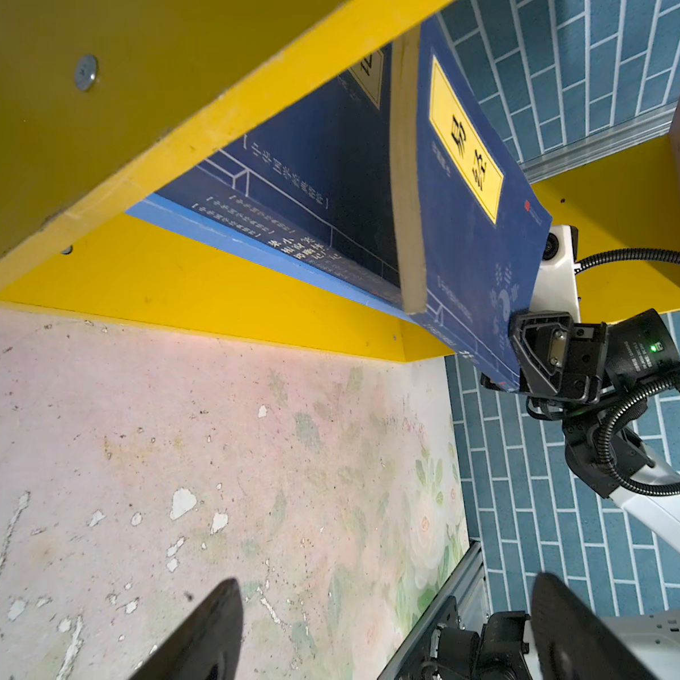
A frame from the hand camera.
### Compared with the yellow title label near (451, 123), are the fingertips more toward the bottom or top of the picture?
Bottom.

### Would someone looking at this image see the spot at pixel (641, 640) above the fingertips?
No.

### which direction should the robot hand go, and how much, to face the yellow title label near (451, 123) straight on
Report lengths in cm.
Right by 3.7 cm / up by 10.6 cm.

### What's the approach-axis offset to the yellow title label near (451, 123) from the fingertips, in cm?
About 16.6 cm.

